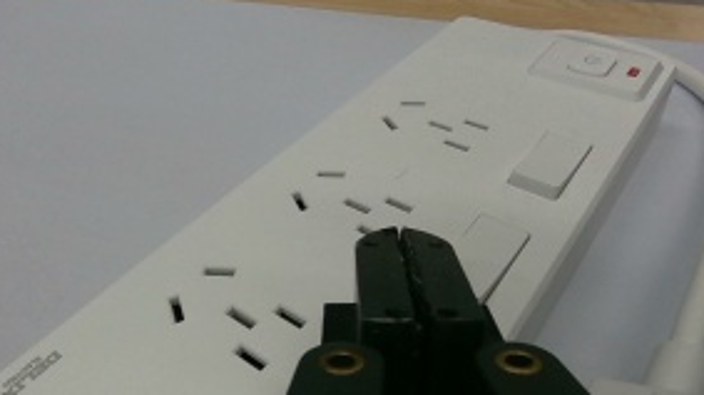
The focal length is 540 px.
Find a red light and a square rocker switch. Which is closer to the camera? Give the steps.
Red light: at (633, 73), depth ≈ 17.8 cm
Square rocker switch: at (491, 252), depth ≈ 12.9 cm
Comparison: 12.9 < 17.8
Closer to the camera: square rocker switch
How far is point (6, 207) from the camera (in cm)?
19.1
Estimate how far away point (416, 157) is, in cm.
15.7
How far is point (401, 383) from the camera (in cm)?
7.6
